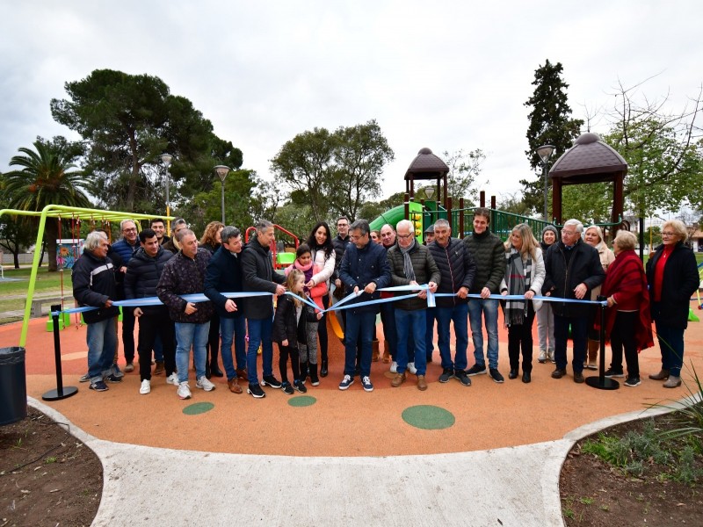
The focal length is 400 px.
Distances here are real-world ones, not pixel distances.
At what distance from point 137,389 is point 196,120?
39578 millimetres

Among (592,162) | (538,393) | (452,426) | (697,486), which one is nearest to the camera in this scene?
(697,486)

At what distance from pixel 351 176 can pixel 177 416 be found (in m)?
33.2

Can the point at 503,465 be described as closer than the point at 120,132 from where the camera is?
Yes

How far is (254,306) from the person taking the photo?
466 cm

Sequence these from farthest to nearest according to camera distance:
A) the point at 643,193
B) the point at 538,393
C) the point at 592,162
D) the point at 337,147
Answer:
the point at 337,147, the point at 643,193, the point at 592,162, the point at 538,393

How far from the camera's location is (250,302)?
4.67 metres

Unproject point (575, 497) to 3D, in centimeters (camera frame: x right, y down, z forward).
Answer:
(154, 161, 274)

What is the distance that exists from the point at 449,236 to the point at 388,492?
10.1 feet

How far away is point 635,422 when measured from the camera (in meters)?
3.75

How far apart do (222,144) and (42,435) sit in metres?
54.0

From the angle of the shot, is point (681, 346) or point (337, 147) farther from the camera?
point (337, 147)

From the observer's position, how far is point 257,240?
15.3 ft

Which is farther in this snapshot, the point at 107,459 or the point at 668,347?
the point at 668,347

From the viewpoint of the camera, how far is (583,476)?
298cm

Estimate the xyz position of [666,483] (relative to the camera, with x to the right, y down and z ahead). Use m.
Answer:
(2.27, 1.58, 2.87)

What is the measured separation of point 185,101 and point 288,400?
4273 cm

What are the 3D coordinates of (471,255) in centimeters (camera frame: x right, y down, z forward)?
(151, -10, 501)

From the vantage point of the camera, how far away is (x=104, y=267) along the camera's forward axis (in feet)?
16.8

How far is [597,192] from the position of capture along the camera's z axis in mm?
16156

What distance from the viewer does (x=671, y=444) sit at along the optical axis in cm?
332

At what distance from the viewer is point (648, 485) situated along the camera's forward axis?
2861 mm

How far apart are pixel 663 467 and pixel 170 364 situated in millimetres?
5292
